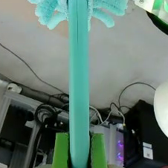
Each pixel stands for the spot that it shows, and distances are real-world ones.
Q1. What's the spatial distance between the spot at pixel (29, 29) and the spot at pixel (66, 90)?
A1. Looks like 0.58 m.

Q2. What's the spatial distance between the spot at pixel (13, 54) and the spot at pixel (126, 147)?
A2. Looks like 1.07 m.

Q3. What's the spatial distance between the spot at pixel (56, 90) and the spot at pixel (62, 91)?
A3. Looks like 0.04 m.

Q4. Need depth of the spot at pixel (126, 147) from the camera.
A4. The spot at pixel (126, 147) sits about 2.00 m away.

